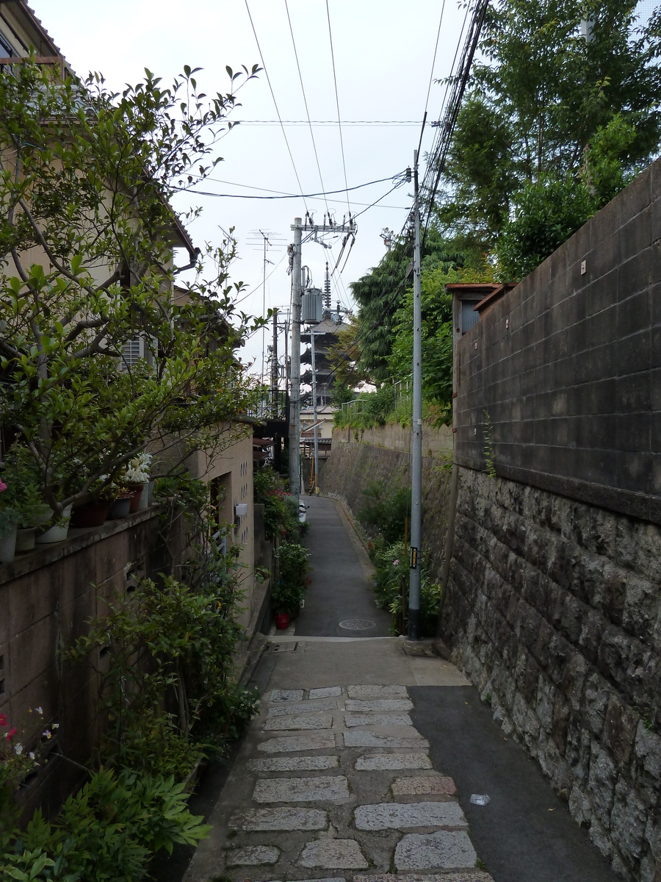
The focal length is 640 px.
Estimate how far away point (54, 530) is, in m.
3.473
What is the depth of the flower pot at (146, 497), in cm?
521.9
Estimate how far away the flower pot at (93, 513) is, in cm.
412.5
